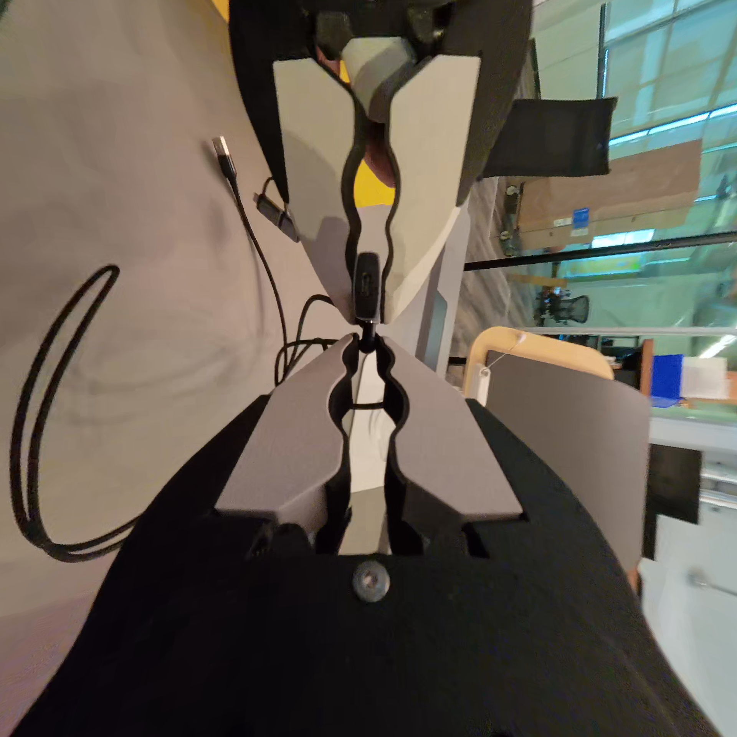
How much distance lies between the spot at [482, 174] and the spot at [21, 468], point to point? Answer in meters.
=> around 1.300 m
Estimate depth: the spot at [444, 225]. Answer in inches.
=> around 4.6 in
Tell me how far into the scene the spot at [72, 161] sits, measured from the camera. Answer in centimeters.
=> around 20.4 cm
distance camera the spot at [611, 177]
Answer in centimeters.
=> around 308.8 cm
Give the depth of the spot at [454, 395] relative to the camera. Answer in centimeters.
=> around 9.6 cm
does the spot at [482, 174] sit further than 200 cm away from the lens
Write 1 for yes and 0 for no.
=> 0
